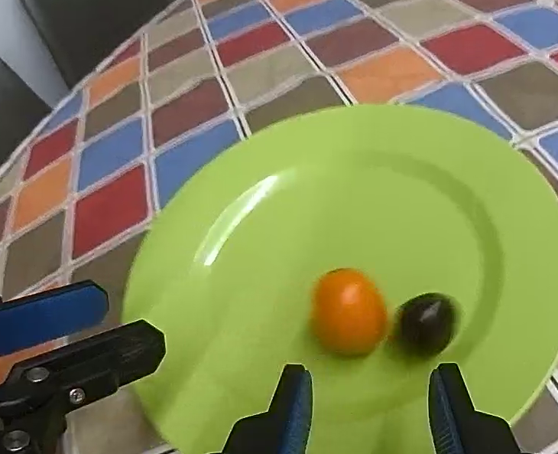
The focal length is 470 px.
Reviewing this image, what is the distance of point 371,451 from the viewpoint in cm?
15.5

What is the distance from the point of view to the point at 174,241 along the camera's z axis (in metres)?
0.259

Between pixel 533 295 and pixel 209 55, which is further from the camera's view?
pixel 209 55

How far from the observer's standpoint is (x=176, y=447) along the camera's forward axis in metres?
0.176

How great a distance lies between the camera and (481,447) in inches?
2.79

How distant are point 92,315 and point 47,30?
90.2 centimetres

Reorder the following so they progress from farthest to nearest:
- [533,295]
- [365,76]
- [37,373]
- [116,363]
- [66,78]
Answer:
1. [66,78]
2. [365,76]
3. [533,295]
4. [116,363]
5. [37,373]

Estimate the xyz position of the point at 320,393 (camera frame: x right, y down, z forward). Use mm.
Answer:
(16, 69, 189)

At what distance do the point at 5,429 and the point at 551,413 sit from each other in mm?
185

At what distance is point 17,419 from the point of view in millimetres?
98

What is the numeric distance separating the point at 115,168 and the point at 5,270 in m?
0.123

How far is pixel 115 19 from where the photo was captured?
3.068 ft

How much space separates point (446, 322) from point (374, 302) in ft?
0.096

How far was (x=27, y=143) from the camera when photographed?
1.535 ft

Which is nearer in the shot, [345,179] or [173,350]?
[173,350]

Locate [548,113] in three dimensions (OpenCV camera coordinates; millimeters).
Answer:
(167, -75, 257)

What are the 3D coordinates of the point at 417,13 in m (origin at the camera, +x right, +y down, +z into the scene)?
(0.118, -0.196, 0.386)

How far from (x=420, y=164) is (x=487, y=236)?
0.059 metres

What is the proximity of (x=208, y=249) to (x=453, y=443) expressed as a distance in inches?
7.71

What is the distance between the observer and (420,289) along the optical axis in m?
0.203

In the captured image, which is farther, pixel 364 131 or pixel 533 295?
pixel 364 131

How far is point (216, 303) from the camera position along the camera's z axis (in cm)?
23.5

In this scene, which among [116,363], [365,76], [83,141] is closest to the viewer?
[116,363]
